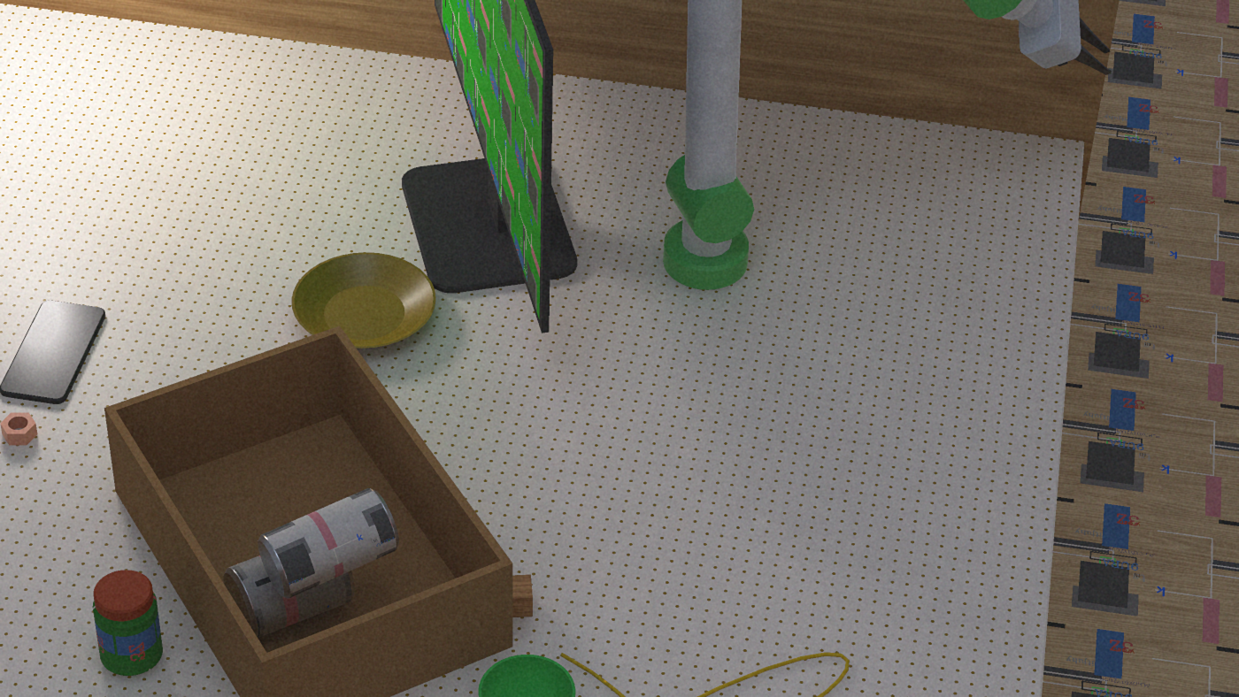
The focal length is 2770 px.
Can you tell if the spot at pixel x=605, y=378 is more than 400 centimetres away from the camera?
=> No.
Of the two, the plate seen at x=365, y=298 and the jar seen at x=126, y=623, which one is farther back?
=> The plate.
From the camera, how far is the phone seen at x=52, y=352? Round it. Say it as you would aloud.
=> Three hundred centimetres.
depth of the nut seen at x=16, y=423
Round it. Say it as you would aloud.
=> Two hundred ninety-one centimetres.
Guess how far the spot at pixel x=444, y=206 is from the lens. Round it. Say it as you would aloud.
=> Three hundred nineteen centimetres.
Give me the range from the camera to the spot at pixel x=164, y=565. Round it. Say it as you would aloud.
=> Two hundred seventy-seven centimetres.
